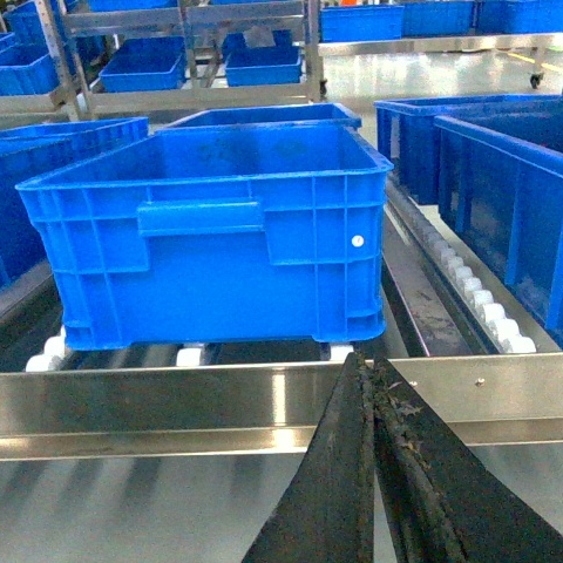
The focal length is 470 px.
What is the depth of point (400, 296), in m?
0.510
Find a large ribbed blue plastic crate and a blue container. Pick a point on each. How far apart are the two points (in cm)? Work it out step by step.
Large ribbed blue plastic crate: pixel (198, 233), depth ≈ 38.5 cm
Blue container: pixel (407, 134), depth ≈ 89.9 cm
Difference in the image plane ≈ 38.9 cm
Depth difference = 89.9 − 38.5 = 51.4 cm
Straight-line distance = √(difference in the image plane² + depth difference²) = √(38.9² + 51.4²) = 64.5 cm
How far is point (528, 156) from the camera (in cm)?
44.9
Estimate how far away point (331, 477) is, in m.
0.066
